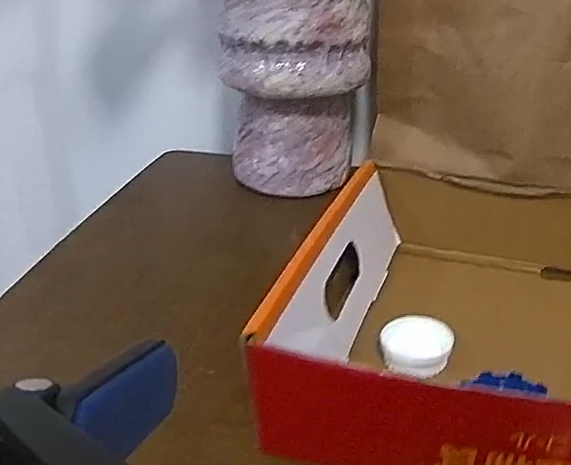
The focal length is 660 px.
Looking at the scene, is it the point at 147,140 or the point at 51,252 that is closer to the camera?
the point at 51,252

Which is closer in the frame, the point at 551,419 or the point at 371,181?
the point at 551,419

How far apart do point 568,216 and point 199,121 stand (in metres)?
0.41

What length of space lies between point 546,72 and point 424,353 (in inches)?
11.32

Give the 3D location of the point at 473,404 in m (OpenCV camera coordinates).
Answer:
(0.073, 0.070, 0.251)

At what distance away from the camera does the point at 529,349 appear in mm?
382

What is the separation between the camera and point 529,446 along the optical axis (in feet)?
0.83

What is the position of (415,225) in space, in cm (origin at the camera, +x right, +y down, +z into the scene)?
(9.4, -0.5, 47.6)

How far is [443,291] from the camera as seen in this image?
17.31 inches

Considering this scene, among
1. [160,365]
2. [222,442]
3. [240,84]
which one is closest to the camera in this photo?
[160,365]

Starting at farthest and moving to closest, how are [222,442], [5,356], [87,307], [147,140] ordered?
1. [147,140]
2. [87,307]
3. [5,356]
4. [222,442]

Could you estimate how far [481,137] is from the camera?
54.7 centimetres

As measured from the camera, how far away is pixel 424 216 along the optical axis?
18.52 inches

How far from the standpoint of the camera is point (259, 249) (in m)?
0.50

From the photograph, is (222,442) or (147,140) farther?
(147,140)

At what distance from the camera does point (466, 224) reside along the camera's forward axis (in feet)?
1.51

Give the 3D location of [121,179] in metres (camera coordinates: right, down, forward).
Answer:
(-0.193, -0.059, 0.762)

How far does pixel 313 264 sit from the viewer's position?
0.35 metres

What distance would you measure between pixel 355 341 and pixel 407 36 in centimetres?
29.2

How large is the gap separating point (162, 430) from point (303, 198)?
0.29m

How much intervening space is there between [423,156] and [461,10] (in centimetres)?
13.4

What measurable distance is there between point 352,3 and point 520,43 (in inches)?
5.64

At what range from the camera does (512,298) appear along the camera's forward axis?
0.43 m
